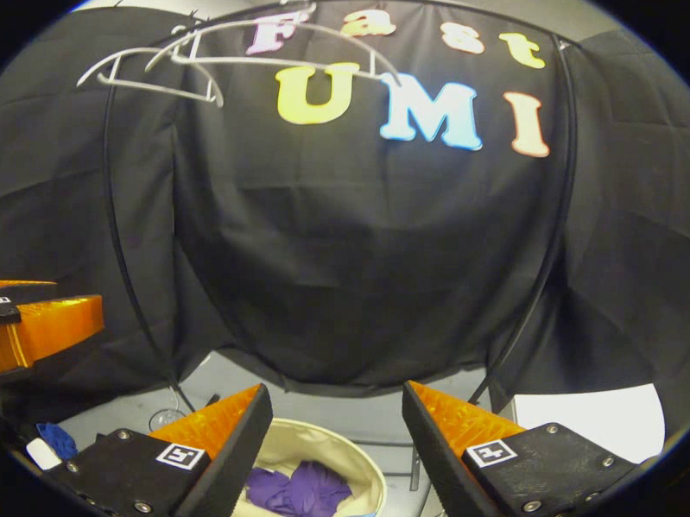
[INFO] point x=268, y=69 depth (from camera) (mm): 791
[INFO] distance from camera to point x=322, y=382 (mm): 1050
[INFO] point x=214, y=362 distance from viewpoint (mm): 1078
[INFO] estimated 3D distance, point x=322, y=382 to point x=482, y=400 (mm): 709
